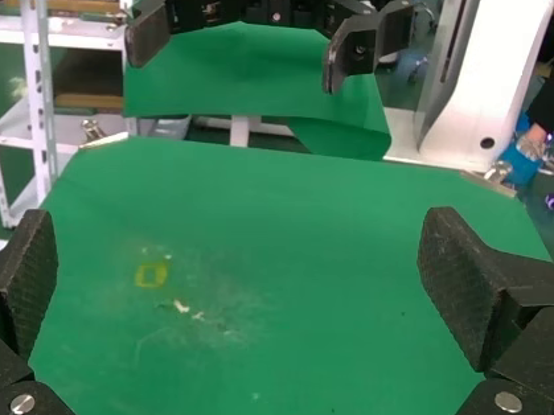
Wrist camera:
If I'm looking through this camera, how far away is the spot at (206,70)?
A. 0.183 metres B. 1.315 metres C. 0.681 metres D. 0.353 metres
B. 1.315 metres
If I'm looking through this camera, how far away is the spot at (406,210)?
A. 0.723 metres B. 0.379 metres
A. 0.723 metres
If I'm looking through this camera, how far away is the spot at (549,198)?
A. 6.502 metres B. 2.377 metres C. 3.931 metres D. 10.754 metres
B. 2.377 metres
